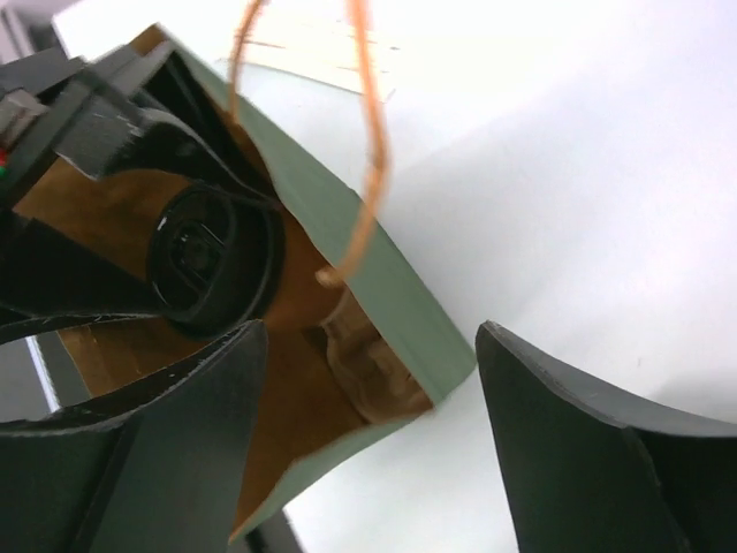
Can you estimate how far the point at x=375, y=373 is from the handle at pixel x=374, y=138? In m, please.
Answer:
0.251 metres
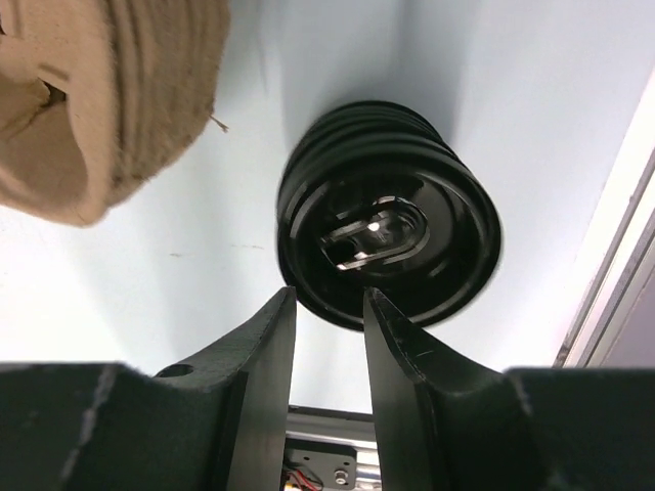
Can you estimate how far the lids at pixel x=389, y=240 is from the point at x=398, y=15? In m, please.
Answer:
0.109 metres
